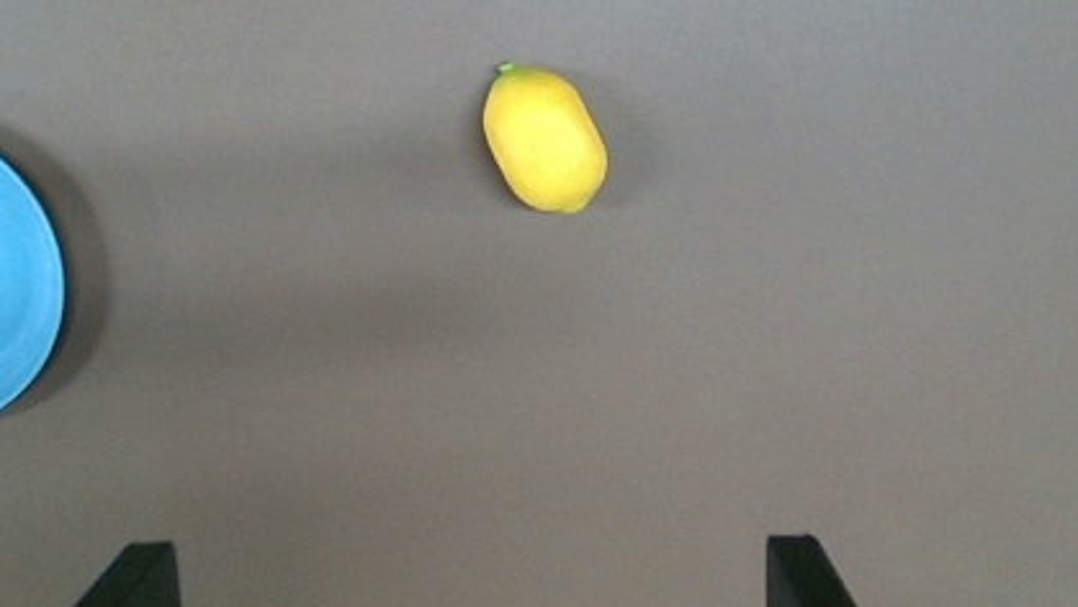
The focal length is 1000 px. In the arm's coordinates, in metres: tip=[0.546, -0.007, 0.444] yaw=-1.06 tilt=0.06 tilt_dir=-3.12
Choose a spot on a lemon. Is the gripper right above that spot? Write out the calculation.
Lemon: pixel (544, 142)
Going straight down, the gripper lands at: (533, 181)
Offset right in the image ≈ 0.006 m
Offset up in the image ≈ 0.022 m
Image right, in the arm's axes = (cos(yaw), sin(yaw)) = (cos(-1.06), sin(-1.06)) = (0.489, -0.872)
Image up, in the arm's axes = (-sin(yaw), cos(yaw)) = (0.872, 0.489)
Move = offset right · image right + offset up · image up = 0.006 · (0.489, -0.872) + 0.022 · (0.872, 0.489) = (0.022, 0.006) m
Target = tip + move = (0.546, -0.007) + (0.022, 0.006) = (0.568, -0.001) m
Distance to move = √(0.022² + 0.006²) = 0.023 m
Lined up (within 0.02 m)? 0.023 ≥ 0.02, so no
